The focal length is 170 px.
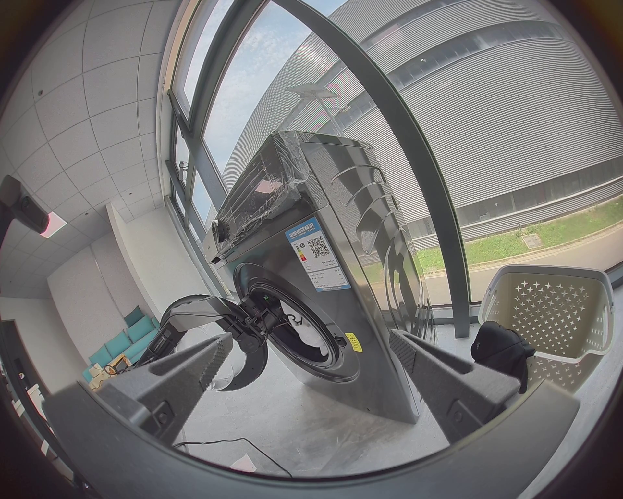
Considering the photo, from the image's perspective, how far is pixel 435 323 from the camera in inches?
25.78

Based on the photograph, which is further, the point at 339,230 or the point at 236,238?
the point at 236,238

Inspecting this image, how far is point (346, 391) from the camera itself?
17.24 inches

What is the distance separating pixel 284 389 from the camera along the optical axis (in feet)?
2.457

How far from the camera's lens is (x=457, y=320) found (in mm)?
505

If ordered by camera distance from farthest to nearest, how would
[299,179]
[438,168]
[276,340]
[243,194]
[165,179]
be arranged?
[165,179] > [276,340] > [438,168] > [243,194] > [299,179]

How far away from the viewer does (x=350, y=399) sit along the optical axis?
1.520 feet

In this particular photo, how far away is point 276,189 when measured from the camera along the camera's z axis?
21.0cm

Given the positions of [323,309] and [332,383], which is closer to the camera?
[323,309]

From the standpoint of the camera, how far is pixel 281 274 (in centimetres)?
31.7

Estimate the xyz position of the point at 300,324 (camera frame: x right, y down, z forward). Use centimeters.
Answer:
(-2.7, 18.0, 39.3)

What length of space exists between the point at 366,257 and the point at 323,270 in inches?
2.81

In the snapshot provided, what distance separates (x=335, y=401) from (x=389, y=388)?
444mm

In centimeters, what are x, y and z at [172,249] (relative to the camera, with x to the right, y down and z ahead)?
(-336.3, -0.8, 337.3)

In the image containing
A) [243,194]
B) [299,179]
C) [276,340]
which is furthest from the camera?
[276,340]

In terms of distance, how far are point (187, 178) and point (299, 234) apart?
2.872 metres

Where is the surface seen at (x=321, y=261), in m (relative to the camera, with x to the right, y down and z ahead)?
(0.014, 0.016, 0.236)

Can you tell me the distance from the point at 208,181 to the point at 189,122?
67.6 cm

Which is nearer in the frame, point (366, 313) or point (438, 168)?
point (366, 313)

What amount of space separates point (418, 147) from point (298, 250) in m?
0.413

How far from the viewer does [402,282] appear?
34.1 centimetres

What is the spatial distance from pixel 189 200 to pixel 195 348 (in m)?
3.468

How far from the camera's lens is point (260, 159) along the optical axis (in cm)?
21.9
